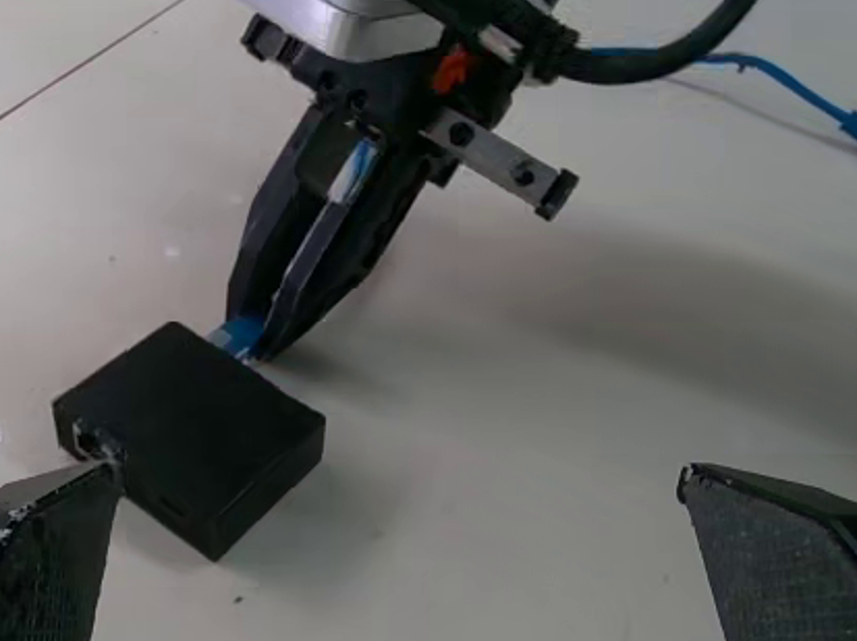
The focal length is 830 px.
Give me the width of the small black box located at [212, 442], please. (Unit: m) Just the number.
0.057
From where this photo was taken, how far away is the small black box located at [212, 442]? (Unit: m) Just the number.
0.203
